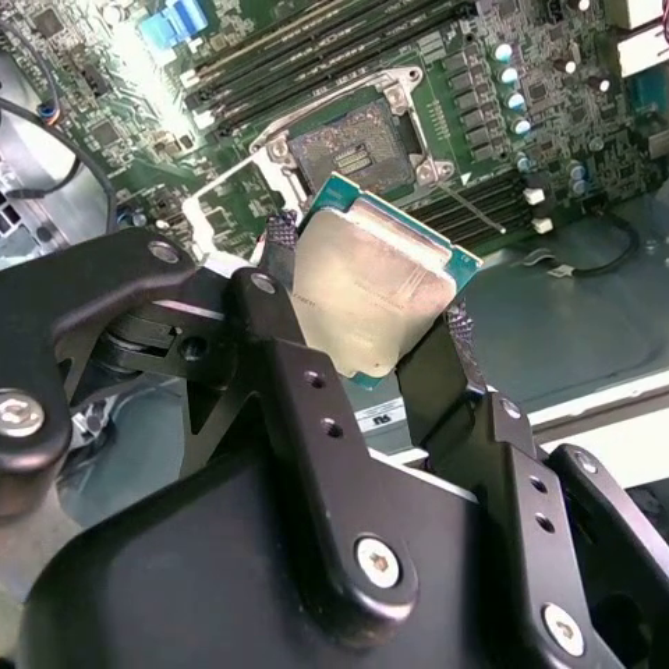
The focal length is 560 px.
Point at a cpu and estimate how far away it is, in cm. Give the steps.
Position in the image: (364, 300)
Endpoints: (295, 247), (429, 327)
Span in the image = √((429 − 295)² + (327 − 247)²) = 156 px
Actual span ≈ 4.2 cm
Distance from the camera = focal length × actual span / span in the image = 560 × 4.2 / 156 = 15.1 cm
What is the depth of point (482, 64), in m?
0.286
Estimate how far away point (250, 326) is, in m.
0.097
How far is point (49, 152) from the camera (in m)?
0.332
